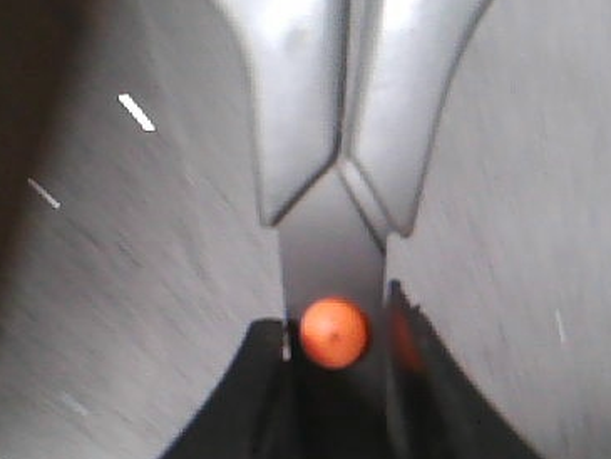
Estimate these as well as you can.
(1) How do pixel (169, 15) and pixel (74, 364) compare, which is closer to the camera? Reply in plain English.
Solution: For pixel (169, 15) versus pixel (74, 364), closer to the camera is pixel (74, 364).
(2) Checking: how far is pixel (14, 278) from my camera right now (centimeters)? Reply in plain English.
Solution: The z-distance from the camera to pixel (14, 278) is 34.4 cm.
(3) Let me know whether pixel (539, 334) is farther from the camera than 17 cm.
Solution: yes
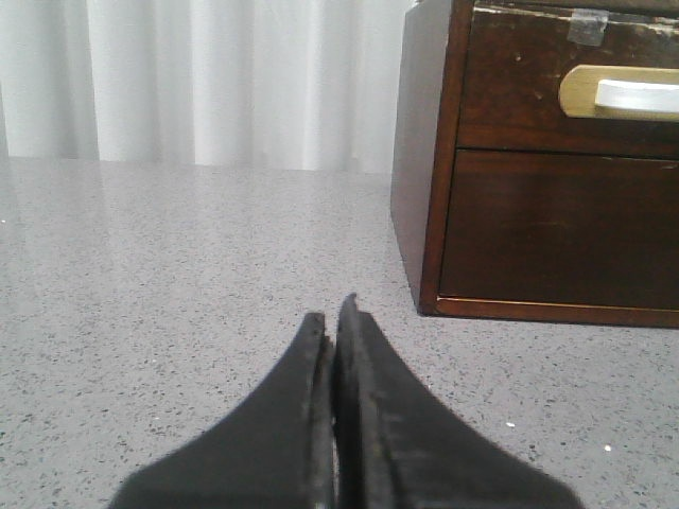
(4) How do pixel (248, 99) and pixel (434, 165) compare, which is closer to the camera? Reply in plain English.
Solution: For pixel (248, 99) versus pixel (434, 165), closer to the camera is pixel (434, 165).
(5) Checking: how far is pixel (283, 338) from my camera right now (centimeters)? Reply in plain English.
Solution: The z-distance from the camera to pixel (283, 338) is 32.2 cm.
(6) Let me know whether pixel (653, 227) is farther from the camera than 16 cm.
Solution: yes
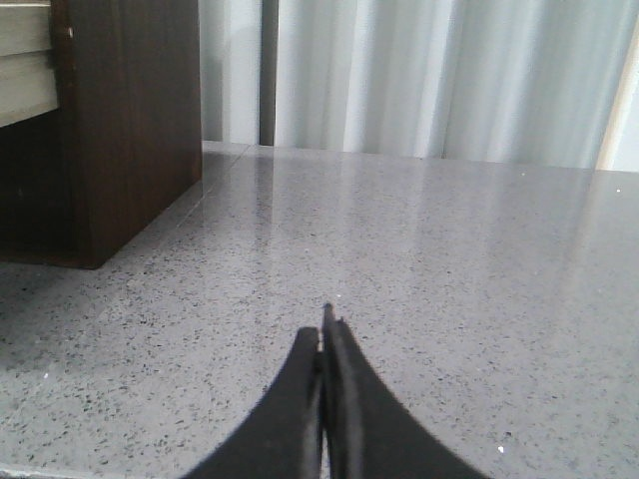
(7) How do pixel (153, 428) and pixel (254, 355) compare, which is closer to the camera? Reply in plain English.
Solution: For pixel (153, 428) versus pixel (254, 355), closer to the camera is pixel (153, 428).
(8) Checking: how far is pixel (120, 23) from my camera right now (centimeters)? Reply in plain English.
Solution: The z-distance from the camera to pixel (120, 23) is 35.6 cm.
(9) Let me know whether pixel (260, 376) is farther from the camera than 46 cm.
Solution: no
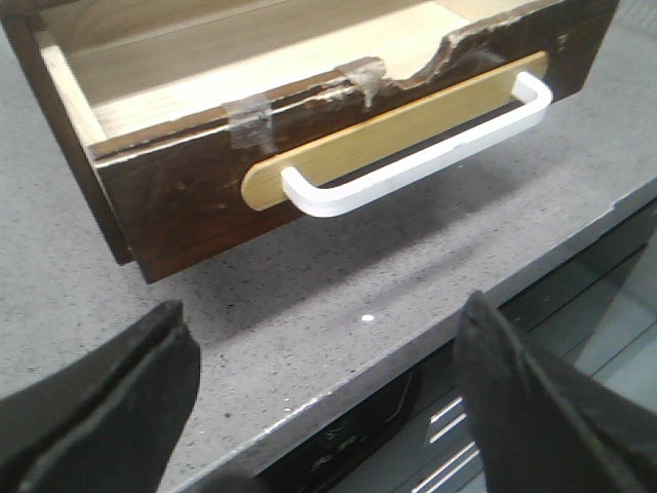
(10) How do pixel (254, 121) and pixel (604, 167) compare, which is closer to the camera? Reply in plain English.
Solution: For pixel (254, 121) versus pixel (604, 167), closer to the camera is pixel (254, 121).
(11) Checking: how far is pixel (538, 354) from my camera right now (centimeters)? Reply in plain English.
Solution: The z-distance from the camera to pixel (538, 354) is 8.6 cm.
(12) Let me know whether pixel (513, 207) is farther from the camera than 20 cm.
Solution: yes
